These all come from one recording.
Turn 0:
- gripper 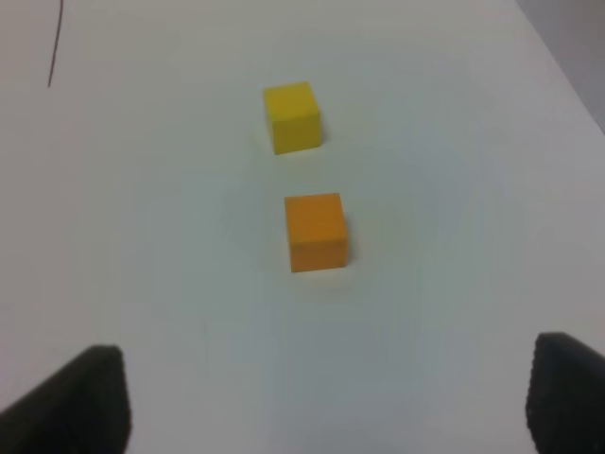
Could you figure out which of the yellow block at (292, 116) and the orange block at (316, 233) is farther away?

The farther one is the yellow block.

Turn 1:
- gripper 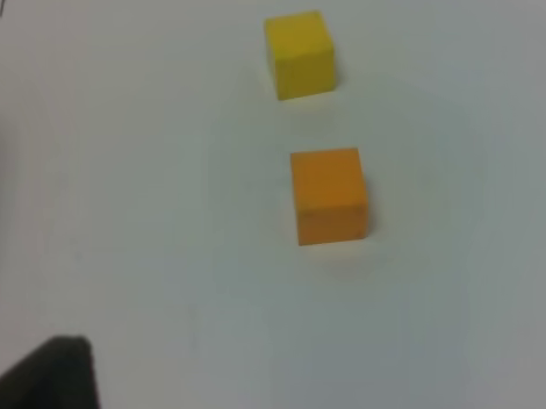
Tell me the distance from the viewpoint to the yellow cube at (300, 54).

Roughly 45.8cm.

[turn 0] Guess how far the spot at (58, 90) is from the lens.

Roughly 53.7cm.

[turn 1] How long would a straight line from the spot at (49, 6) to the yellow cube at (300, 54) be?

About 21.9cm.

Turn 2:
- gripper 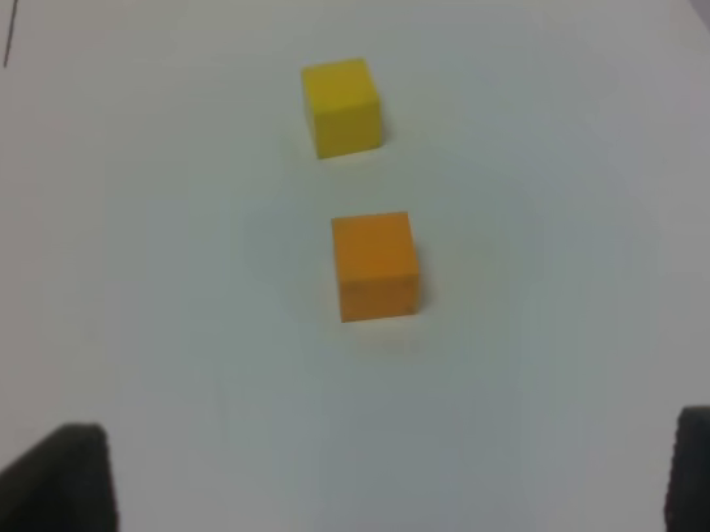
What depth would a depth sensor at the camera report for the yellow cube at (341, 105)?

46.0cm.

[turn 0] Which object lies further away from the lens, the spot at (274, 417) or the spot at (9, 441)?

That's the spot at (274, 417).

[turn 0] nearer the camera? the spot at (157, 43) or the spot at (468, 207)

The nearer one is the spot at (468, 207).

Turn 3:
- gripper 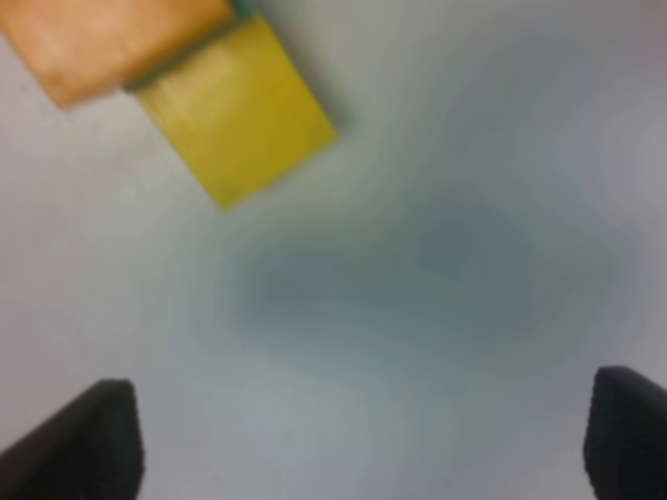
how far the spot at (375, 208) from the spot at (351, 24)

6.1cm

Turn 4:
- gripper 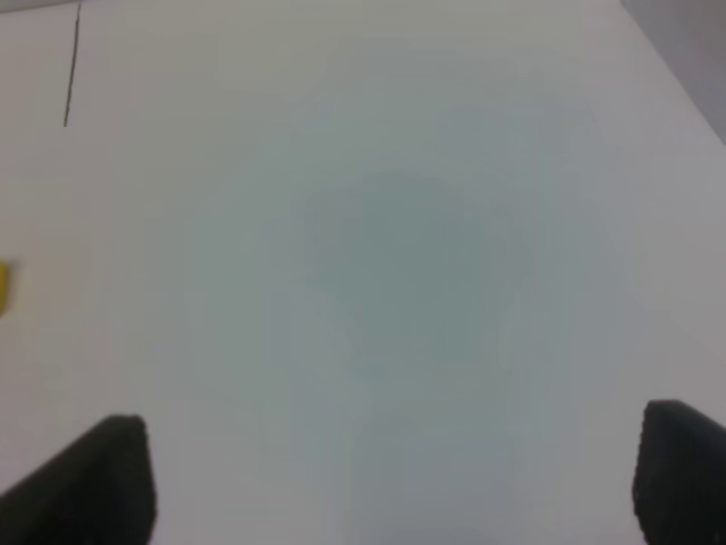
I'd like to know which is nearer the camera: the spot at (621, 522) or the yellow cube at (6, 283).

The spot at (621, 522) is in front.

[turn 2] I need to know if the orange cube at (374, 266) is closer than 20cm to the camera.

no

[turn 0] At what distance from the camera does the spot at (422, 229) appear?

That's 44.1cm.

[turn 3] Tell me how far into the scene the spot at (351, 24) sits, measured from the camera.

About 20.6cm.

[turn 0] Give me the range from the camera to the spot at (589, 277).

Depth: 41.5cm.

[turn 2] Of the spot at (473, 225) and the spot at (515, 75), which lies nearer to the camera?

That's the spot at (473, 225).

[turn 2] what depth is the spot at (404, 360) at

40.1cm from the camera.

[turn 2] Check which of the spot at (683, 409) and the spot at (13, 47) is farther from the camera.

The spot at (13, 47), I'd say.

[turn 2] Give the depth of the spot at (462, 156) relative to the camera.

49.1cm or so.

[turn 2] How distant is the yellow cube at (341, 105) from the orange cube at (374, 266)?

Somewhere around 11.8cm.

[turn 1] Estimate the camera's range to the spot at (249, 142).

I'd say 46.6cm.

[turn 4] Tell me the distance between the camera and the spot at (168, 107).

55.8cm, roughly.

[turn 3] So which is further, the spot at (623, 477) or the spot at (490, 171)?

Probably the spot at (490, 171).

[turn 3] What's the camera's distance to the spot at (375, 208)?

22.2cm.

